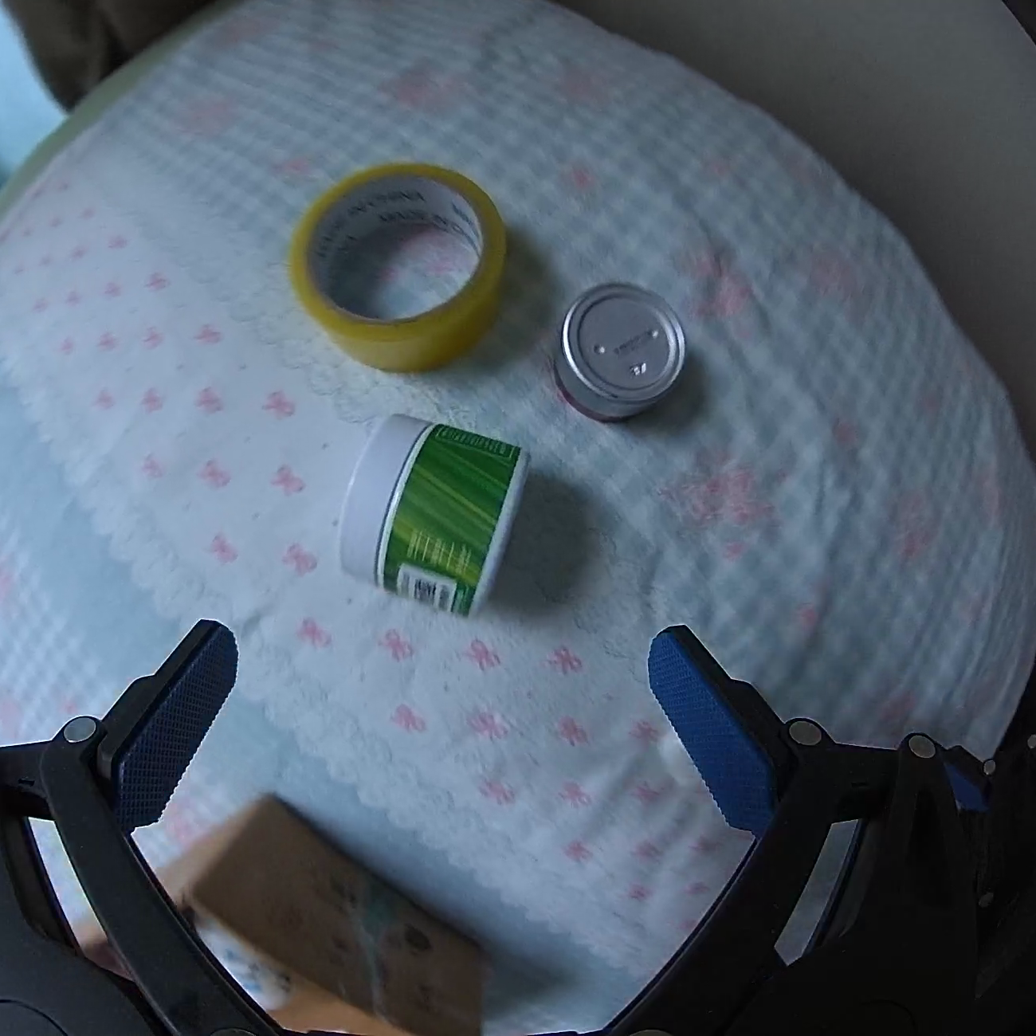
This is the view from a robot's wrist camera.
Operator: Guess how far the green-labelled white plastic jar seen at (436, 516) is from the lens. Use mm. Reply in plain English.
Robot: The green-labelled white plastic jar seen at (436, 516) lies at roughly 153 mm from the camera.
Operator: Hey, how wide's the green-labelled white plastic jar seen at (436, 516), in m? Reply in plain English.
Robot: To fit around the green-labelled white plastic jar seen at (436, 516), the fingers should spread 0.054 m.
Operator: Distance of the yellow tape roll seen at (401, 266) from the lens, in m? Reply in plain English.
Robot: From the viewpoint of this photo, the yellow tape roll seen at (401, 266) is 0.221 m away.
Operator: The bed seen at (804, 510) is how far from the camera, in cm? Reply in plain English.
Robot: The camera sees the bed seen at (804, 510) at a depth of 19.7 cm.
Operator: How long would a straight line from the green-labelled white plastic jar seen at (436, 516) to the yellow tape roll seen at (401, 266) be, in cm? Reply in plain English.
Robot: The real-world distance between the green-labelled white plastic jar seen at (436, 516) and the yellow tape roll seen at (401, 266) is approximately 13.6 cm.
